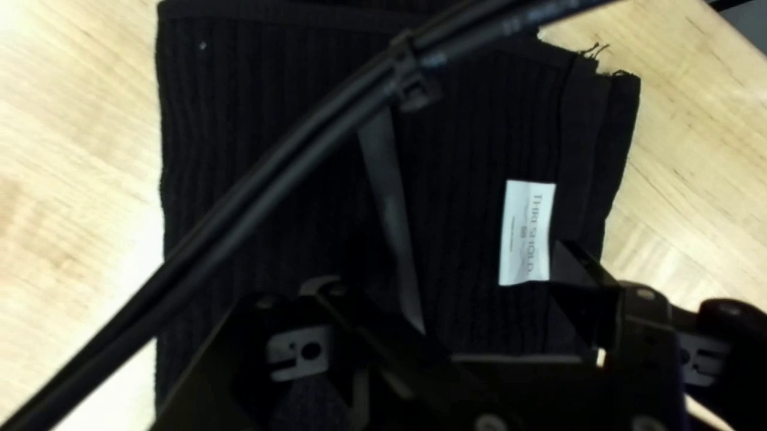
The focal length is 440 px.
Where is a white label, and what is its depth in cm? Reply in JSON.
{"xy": [528, 202], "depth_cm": 16.9}
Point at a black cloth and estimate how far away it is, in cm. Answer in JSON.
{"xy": [531, 118], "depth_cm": 16.8}
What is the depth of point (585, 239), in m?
0.19
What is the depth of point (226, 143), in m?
0.15
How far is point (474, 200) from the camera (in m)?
0.16
